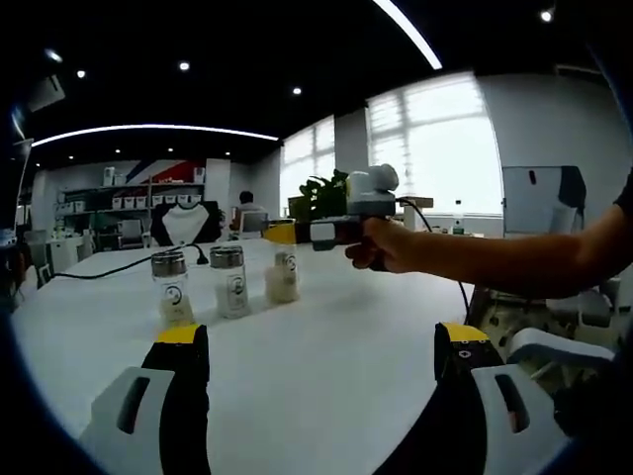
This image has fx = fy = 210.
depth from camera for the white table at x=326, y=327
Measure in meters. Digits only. 0.22
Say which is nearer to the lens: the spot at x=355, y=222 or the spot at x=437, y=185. spot at x=355, y=222
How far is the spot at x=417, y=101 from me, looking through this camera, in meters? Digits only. 2.04
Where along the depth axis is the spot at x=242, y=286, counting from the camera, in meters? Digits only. 0.24
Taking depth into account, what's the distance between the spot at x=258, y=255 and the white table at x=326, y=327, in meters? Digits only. 0.51
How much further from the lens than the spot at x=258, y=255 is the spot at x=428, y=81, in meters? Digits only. 1.17
